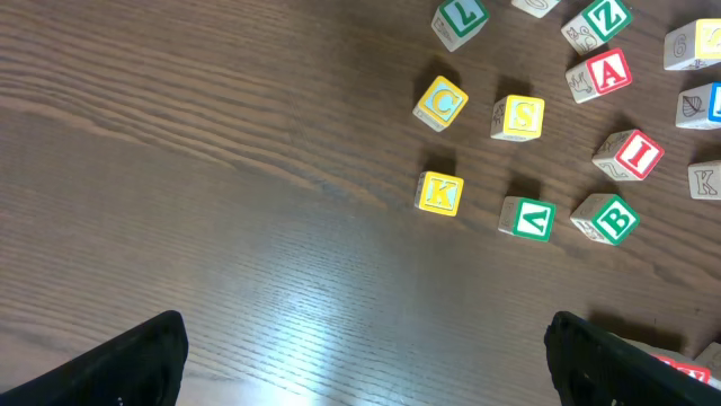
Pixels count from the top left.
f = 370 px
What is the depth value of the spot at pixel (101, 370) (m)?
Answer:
0.070 m from the camera.
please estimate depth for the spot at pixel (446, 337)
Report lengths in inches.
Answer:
It's about 12.7 in away.
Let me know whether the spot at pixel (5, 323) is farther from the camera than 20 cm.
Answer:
Yes.
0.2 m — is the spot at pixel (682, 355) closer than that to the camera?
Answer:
No.
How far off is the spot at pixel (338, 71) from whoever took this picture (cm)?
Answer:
The depth is 31.0 cm.
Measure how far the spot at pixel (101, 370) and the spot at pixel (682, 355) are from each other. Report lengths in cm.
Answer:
roughly 41.7 cm
